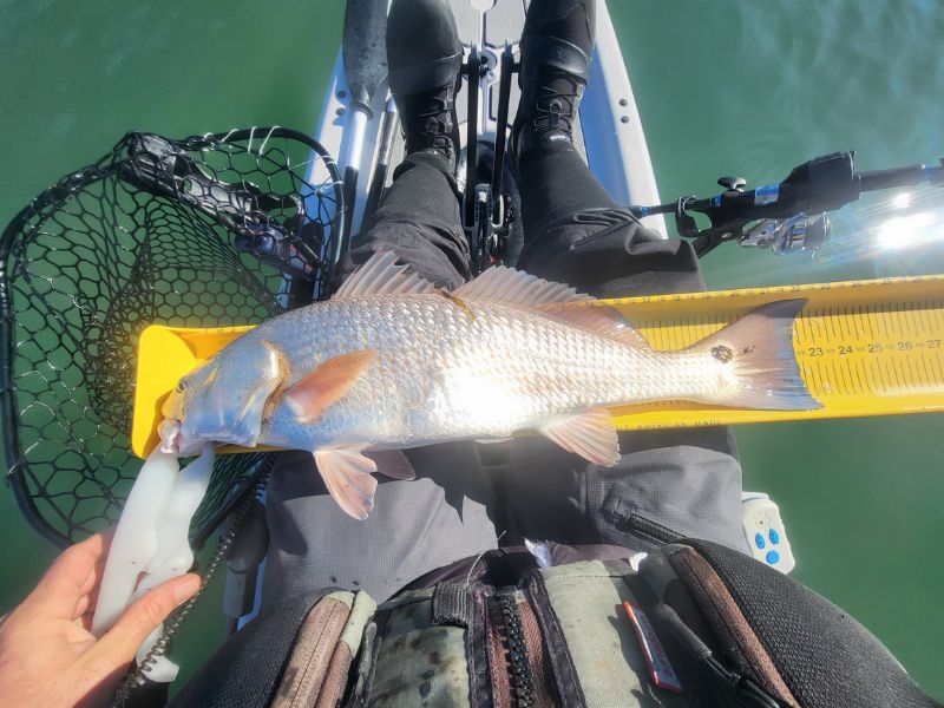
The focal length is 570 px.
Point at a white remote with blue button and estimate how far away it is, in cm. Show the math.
Position in the image: (766, 532)
Endpoints: (748, 492), (785, 574)
Apparent size = sqrt((785 - 748)**2 + (574 - 492)**2) = 90 px
Physical size ~ 9.4 cm
Distance from the camera = focal length * physical size / apparent size = 570 * 9.4 / 90 = 59.5 cm
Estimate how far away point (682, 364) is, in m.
0.516
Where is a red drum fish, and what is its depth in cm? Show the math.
Position in the image: (458, 374)
Endpoints: (165, 402), (793, 355)
Apparent size = sqrt((793 - 165)**2 + (402 - 355)**2) = 630 px
Physical size ~ 53.8 cm
Distance from the camera = focal length * physical size / apparent size = 570 * 53.8 / 630 = 48.7 cm
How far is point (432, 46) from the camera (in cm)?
76.5
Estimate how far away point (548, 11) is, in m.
0.798
